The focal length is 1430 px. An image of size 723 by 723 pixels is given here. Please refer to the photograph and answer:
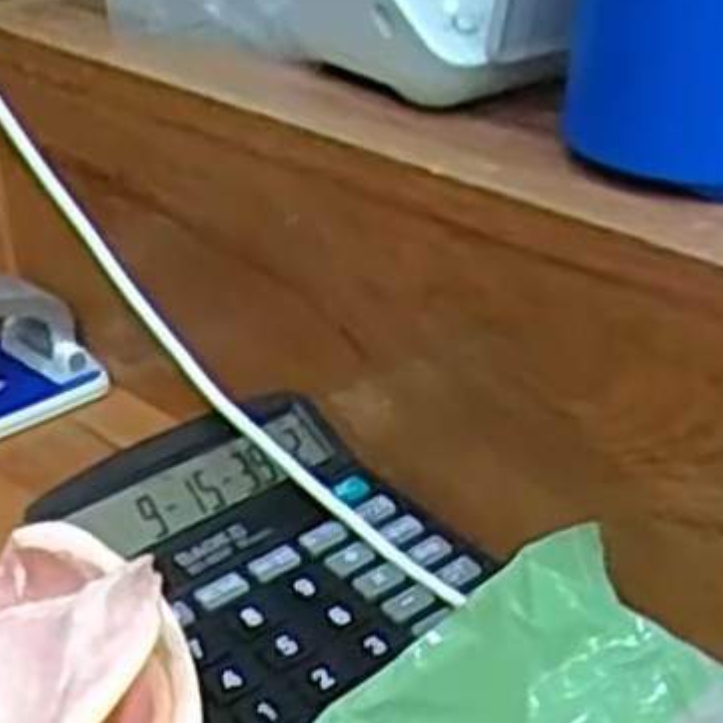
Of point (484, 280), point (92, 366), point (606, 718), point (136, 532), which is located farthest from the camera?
point (92, 366)

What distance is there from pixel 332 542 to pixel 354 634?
0.142ft

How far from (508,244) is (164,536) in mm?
157

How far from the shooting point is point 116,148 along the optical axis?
56.9 centimetres

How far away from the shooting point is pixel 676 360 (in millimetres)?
395

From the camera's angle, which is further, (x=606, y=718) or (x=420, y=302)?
(x=420, y=302)

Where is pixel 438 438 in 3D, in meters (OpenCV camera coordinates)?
(0.027, 0.027, 0.494)

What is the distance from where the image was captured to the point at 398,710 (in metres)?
0.389

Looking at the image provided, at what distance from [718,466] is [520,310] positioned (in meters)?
0.078

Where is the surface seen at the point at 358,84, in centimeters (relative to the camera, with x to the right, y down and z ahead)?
(-0.1, -9.8, 51.5)

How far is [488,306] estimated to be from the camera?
0.444 meters

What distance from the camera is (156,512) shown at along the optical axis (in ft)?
1.614

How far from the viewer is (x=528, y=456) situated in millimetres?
458

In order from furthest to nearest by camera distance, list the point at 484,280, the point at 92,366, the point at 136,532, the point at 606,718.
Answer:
1. the point at 92,366
2. the point at 136,532
3. the point at 484,280
4. the point at 606,718

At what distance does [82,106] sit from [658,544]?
11.47 inches

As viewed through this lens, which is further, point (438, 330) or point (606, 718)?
point (438, 330)

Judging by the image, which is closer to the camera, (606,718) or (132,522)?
(606,718)

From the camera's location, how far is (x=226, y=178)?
52.7 centimetres

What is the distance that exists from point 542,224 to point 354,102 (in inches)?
4.38

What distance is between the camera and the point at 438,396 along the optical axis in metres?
0.482

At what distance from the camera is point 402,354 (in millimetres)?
488

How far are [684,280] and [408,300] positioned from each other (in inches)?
4.52

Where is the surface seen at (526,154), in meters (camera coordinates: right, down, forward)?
(0.052, -0.064, 0.448)
